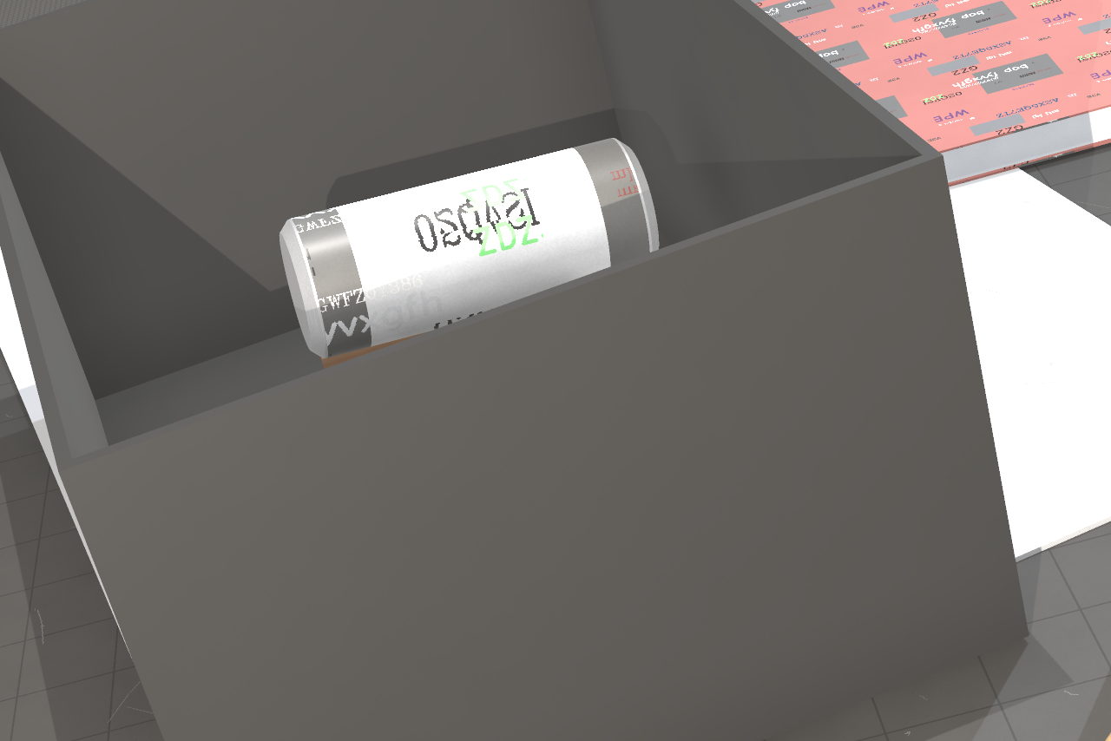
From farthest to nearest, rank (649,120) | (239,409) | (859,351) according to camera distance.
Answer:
(649,120) > (859,351) > (239,409)

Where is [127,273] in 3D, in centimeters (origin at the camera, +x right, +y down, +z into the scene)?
(-18.0, -4.1, 106.0)

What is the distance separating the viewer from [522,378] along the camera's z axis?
2.305 ft

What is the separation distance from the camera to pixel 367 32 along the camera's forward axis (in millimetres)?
1046

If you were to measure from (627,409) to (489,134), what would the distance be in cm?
38.4

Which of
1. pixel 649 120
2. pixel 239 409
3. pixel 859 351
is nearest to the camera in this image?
pixel 239 409

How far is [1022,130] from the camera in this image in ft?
3.48

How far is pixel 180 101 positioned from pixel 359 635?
0.38 meters

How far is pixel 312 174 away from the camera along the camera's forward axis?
3.495ft

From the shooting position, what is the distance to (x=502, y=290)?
3.036ft

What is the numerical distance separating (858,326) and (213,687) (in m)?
0.21

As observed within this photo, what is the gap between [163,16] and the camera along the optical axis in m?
1.02

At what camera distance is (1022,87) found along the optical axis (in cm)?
109.6

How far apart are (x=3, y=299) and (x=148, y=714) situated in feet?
1.24

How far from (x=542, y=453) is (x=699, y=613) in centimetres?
7.8

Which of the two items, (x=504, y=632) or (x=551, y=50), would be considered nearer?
(x=504, y=632)

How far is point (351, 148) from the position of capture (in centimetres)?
106.6

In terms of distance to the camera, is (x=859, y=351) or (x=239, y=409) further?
(x=859, y=351)

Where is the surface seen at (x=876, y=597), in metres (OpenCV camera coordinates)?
(0.098, 0.069, 0.770)

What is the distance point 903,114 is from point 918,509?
1.234 feet

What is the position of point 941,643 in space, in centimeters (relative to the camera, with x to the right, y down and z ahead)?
(12.0, 8.5, 78.4)

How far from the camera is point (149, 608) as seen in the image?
69.9 cm

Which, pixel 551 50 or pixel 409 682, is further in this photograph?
pixel 551 50
